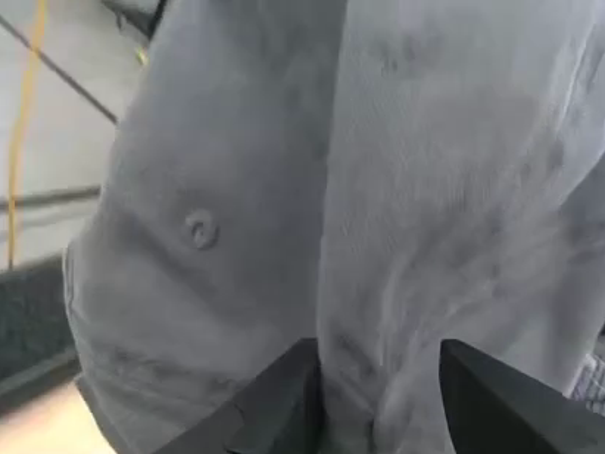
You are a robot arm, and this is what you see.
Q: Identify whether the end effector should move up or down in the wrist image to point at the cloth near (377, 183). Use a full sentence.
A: In the camera picture, the vertical way to aim at the cloth is up.
